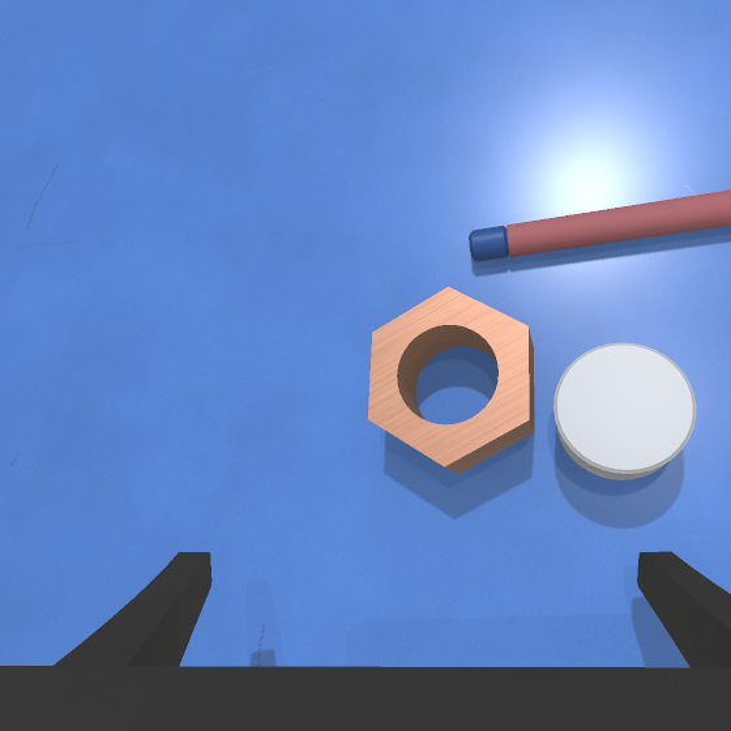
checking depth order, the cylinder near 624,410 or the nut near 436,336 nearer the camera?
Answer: The cylinder
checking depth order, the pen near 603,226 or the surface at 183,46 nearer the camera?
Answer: The pen near 603,226
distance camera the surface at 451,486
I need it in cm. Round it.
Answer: 17 centimeters
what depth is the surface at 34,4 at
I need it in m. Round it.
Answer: 0.27 meters
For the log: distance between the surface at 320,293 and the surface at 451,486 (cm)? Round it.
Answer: 7 centimeters
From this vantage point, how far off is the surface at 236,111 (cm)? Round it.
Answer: 22 centimeters
